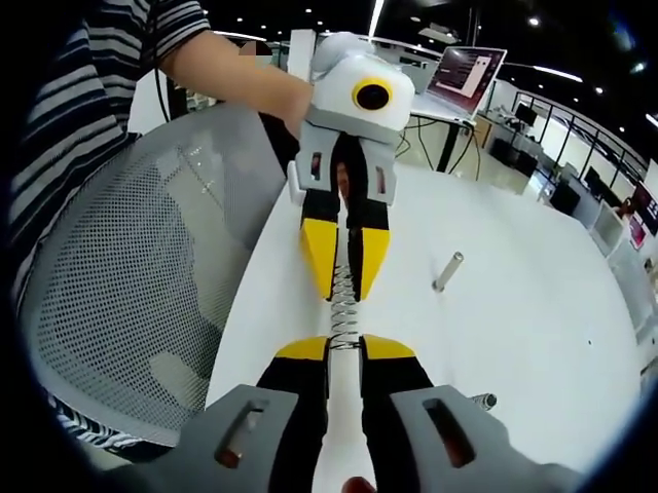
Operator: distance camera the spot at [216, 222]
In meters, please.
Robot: 0.244 meters
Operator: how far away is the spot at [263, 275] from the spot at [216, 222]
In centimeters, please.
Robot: 9.5 centimeters
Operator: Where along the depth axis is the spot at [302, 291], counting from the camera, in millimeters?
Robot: 223 millimeters
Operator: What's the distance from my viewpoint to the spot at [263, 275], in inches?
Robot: 9.1 inches
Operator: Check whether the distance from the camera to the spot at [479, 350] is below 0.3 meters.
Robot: Yes
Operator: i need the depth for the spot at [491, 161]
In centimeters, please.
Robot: 340.9 centimeters
